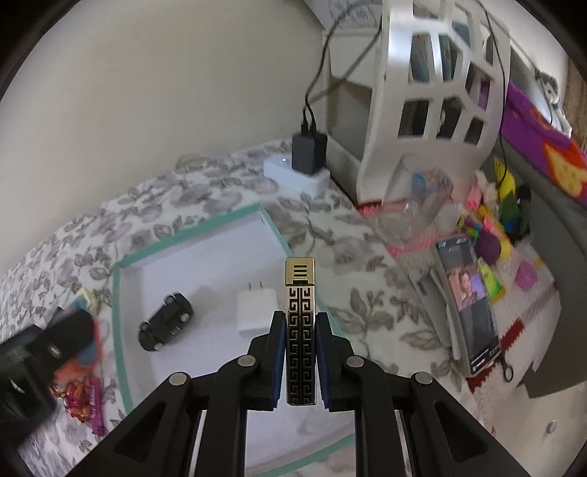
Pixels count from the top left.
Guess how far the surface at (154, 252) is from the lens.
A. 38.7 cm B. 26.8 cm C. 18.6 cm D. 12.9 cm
B
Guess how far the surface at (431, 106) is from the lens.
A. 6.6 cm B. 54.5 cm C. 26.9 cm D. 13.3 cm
C
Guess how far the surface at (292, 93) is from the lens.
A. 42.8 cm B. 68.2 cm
A
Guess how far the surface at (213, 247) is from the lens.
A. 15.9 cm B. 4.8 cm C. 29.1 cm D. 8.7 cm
C
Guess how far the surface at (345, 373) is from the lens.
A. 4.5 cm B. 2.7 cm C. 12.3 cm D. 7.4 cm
D
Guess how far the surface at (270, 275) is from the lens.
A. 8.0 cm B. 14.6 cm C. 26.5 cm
C
